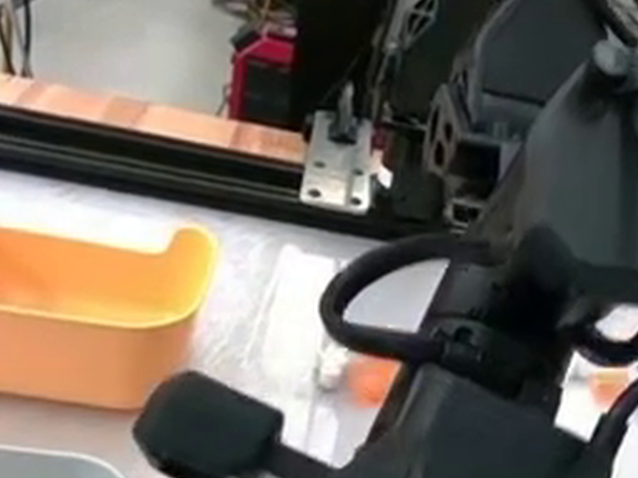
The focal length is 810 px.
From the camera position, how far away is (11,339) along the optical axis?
0.381 metres

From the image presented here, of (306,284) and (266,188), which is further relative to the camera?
(266,188)

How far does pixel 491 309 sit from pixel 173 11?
3753mm

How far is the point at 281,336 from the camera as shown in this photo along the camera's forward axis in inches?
19.09

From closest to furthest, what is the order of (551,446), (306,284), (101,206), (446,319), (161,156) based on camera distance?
(551,446) → (446,319) → (306,284) → (101,206) → (161,156)

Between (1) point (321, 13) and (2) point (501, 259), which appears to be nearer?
(2) point (501, 259)

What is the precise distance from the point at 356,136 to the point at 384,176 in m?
0.081

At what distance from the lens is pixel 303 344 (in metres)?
0.480

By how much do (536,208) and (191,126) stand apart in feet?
1.741

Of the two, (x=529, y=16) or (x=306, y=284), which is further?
(x=306, y=284)

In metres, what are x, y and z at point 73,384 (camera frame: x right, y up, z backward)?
(-0.111, -0.068, -0.397)

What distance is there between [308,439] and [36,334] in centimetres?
13.3

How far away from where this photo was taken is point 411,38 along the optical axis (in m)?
0.539

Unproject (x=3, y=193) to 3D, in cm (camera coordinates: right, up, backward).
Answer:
(-19.9, 2.7, -57.7)

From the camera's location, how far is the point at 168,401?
0.250 m

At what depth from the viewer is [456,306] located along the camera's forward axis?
0.267 meters

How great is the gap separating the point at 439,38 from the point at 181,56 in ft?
9.663

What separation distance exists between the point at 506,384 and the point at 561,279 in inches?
1.85

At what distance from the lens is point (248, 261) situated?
55.1 centimetres

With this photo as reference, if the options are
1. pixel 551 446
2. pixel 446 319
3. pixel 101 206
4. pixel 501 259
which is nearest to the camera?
pixel 551 446

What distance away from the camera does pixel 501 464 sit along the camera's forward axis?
199 mm

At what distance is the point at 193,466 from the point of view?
24.3cm

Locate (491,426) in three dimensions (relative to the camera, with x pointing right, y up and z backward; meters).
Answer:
(0.044, -0.048, -0.200)
